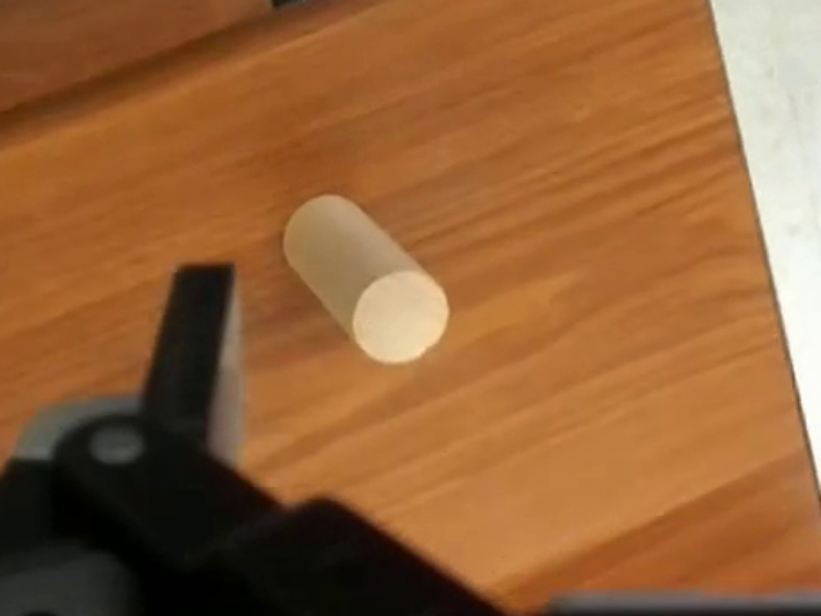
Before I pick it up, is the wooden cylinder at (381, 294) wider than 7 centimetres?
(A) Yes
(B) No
B
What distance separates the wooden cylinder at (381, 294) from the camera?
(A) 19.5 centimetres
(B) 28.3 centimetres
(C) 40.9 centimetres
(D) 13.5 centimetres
C
